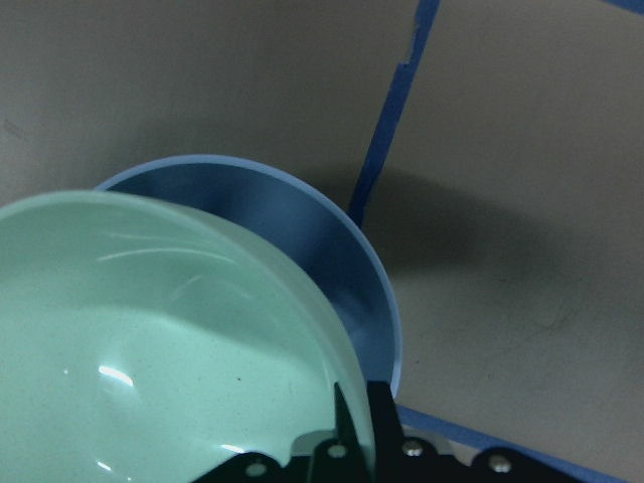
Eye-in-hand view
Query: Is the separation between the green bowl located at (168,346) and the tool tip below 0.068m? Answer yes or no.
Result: No
